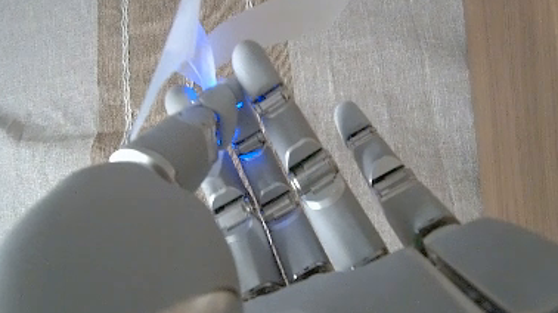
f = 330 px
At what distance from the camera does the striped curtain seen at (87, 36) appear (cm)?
57.7 centimetres

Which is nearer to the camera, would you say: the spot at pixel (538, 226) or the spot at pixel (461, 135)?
The spot at pixel (538, 226)

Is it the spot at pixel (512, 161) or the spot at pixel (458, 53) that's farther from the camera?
The spot at pixel (458, 53)

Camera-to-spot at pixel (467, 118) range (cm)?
44.6 centimetres

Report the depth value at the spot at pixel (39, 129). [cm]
54.5 centimetres

